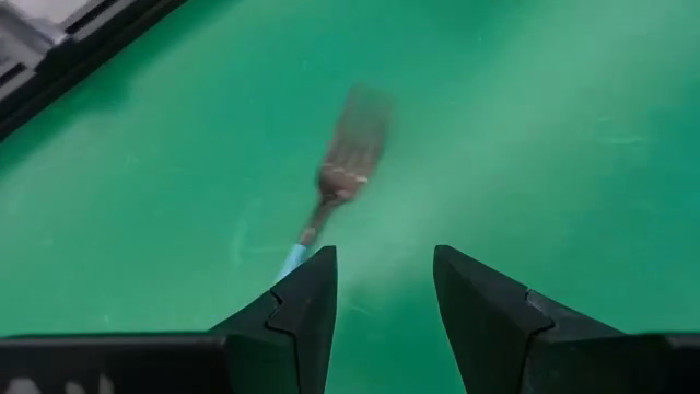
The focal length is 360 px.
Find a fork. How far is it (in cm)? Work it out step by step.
Location: (356, 149)
Edges: (317, 180), (356, 196)
Size in the image = sqrt((356 - 317)^2 + (196 - 180)^2) = 42 px
Physical size: about 2.0 cm
Depth = focal length * physical size / size in the image = 360 * 2.0 / 42 = 17.1 cm
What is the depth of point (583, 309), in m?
0.144
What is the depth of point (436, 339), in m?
0.144
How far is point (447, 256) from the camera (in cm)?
9.6
